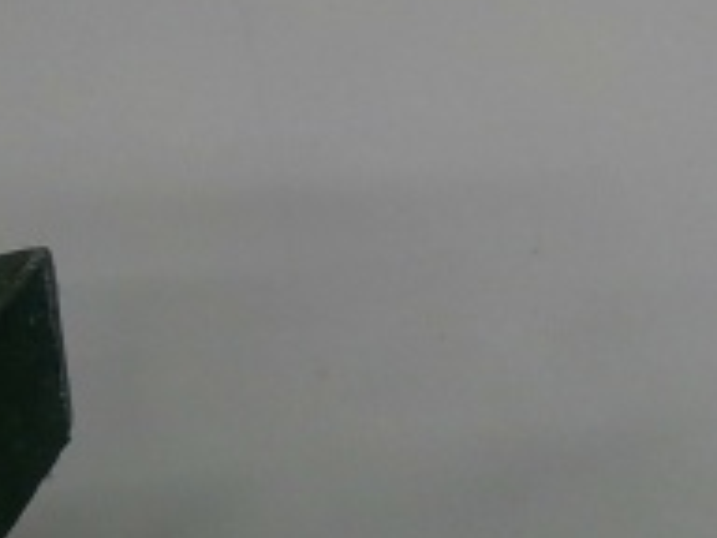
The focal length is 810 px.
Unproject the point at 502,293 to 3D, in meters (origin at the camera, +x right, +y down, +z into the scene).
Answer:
(0.034, 0.006, 0.191)

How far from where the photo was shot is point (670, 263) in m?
0.199

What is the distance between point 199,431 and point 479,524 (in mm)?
59

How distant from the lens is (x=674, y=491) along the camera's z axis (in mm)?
164

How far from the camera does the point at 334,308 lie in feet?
0.610

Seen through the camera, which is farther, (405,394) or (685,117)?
(685,117)

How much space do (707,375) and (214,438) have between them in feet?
0.355

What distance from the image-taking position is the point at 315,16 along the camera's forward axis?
0.819 feet

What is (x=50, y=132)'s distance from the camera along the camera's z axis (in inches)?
8.38

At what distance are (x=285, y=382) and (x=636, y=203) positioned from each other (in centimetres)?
10.3

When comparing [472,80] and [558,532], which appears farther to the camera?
[472,80]

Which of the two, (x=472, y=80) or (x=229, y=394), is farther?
(x=472, y=80)

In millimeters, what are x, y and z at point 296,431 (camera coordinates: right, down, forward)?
(-12, 33, 168)

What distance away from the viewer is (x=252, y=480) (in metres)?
0.162

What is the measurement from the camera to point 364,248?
0.644 feet

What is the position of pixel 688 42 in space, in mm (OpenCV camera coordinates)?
(105, -72, 252)

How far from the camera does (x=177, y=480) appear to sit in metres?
0.161

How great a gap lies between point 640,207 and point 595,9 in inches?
3.38

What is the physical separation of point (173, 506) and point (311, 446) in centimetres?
2.9

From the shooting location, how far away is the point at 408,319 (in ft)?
0.607

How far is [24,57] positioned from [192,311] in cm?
10.2
